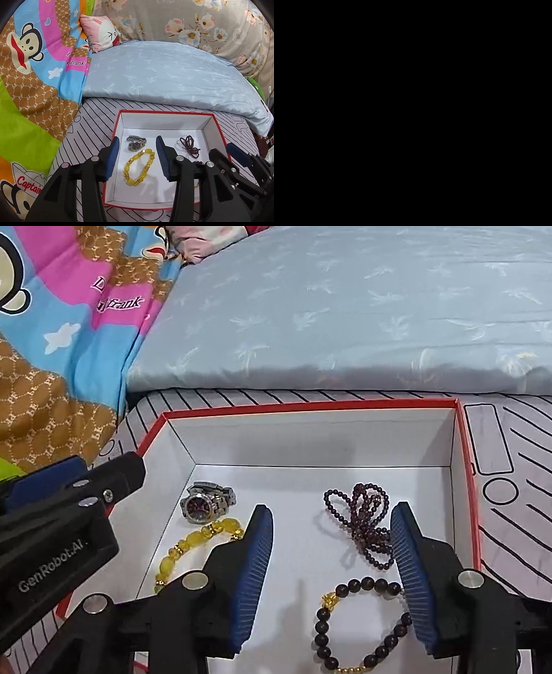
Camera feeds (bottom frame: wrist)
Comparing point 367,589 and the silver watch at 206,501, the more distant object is the silver watch at 206,501.
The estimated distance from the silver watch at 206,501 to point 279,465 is 0.066 meters.
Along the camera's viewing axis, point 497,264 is 0.375 meters out.
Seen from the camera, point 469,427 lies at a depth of 0.251 meters.
